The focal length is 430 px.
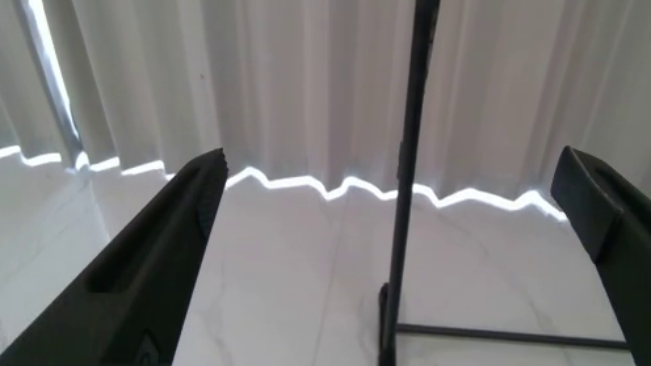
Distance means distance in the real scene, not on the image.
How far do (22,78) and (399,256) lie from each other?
1.33 metres

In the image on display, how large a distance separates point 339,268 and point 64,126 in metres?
1.04

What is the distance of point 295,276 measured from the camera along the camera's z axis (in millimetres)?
1151

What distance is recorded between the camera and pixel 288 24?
3.819ft

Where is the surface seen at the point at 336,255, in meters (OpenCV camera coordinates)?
(0.035, 0.204, 1.219)

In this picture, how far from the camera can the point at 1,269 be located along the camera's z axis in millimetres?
1168

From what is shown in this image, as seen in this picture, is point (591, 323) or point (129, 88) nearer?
point (591, 323)

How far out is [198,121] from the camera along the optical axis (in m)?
1.33

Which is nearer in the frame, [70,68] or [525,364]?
[525,364]

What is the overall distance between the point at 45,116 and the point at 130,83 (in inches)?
14.48

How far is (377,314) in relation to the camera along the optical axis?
1051 mm

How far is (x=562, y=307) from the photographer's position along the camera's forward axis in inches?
42.00

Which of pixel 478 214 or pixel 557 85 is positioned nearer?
pixel 557 85

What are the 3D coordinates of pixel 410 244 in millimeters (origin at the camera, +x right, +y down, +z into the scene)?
(251, 182, 1254)

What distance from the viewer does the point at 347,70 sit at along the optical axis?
1.20 metres

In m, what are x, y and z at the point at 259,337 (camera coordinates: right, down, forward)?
(-0.148, 0.354, 1.001)

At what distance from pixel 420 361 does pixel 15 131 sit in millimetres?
1474

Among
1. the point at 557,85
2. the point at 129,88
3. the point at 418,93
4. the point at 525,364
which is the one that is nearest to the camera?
the point at 418,93

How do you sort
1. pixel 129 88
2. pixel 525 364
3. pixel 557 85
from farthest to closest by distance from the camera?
1. pixel 129 88
2. pixel 557 85
3. pixel 525 364

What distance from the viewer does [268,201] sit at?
1.40m

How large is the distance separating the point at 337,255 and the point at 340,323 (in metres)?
0.23

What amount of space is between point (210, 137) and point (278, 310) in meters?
0.59

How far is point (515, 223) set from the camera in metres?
1.32
